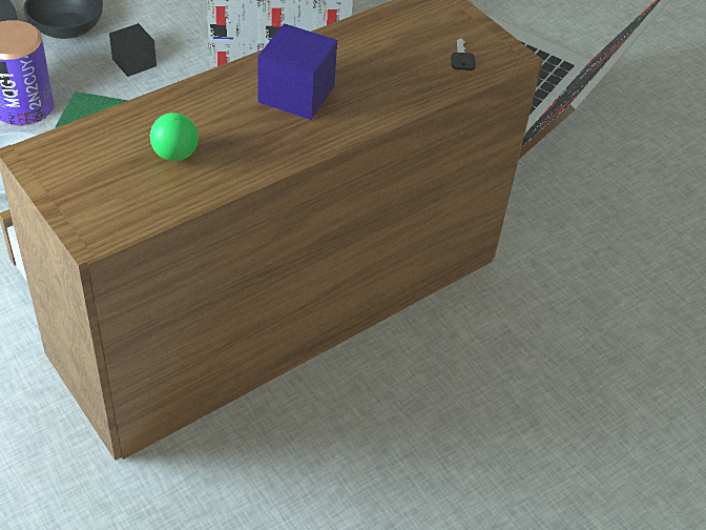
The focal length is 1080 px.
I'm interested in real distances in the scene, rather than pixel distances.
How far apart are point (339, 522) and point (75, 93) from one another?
0.649 metres

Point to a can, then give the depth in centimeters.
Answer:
(16,73), 127.2 centimeters

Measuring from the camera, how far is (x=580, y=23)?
155.7 cm

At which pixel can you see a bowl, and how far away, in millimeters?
(63, 16), 1483 millimeters

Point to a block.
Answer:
[296,70]

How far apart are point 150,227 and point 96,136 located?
4.71 inches

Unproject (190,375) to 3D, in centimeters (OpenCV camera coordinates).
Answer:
(-15.2, 10.4, 101.1)

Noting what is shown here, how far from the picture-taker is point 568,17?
156.5cm

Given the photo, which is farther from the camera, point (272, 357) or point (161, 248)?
point (272, 357)

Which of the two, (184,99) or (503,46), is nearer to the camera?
(184,99)

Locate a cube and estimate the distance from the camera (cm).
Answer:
(132, 49), 138.7 cm

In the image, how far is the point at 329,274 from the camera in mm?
1044

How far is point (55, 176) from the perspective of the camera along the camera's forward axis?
88.6cm

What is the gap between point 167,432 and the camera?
1.052 m

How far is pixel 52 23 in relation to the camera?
4.824 feet

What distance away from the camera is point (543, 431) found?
42.85 inches

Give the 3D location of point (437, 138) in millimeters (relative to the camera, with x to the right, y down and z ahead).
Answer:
(79, -118, 1003)

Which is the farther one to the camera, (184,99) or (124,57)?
(124,57)

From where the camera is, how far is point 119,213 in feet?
2.829

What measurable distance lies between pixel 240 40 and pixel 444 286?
1.476 feet

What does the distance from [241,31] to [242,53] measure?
3.5 cm
